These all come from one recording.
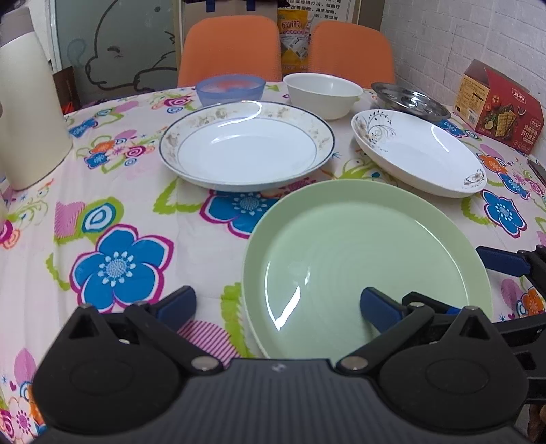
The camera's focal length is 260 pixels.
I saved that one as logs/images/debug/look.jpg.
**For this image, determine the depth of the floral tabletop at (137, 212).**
Roughly 7.6 inches

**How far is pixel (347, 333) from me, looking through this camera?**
Roughly 5.4 inches

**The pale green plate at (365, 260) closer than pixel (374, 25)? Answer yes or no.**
Yes

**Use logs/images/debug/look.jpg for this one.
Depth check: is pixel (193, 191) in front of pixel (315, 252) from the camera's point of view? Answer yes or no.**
No

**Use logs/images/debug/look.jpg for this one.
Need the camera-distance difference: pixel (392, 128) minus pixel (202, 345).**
Roughly 7.1 inches

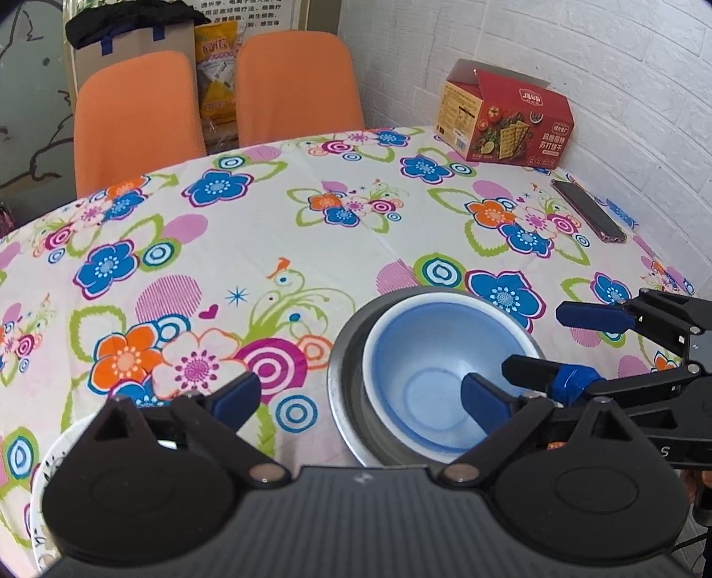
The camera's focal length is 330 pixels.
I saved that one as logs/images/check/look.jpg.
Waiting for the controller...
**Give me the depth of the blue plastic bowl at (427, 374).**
Roughly 8.9 inches

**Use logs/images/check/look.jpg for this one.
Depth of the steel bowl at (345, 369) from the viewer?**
Roughly 7.0 inches

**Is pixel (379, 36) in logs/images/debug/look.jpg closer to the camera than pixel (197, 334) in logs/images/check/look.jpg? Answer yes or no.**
No

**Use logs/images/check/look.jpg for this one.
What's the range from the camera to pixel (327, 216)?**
Roughly 13.3 inches

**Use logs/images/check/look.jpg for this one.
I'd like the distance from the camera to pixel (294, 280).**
Roughly 10.8 inches

